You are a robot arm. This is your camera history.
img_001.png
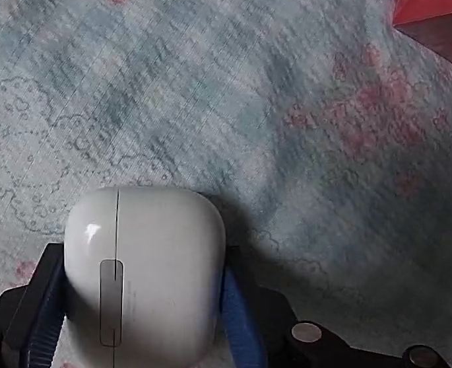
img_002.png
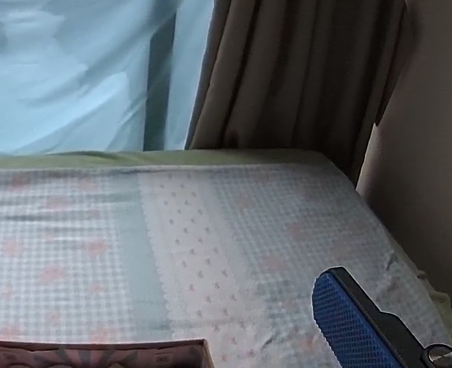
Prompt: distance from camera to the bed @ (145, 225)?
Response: approximately 89.0 centimetres

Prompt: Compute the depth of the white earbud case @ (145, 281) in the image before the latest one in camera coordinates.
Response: approximately 10.3 centimetres

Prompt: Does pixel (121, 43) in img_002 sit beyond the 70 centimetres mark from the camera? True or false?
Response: true

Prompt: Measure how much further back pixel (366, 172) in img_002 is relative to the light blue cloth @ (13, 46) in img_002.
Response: approximately 25.1 centimetres

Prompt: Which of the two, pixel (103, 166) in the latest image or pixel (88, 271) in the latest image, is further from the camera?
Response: pixel (103, 166) in the latest image

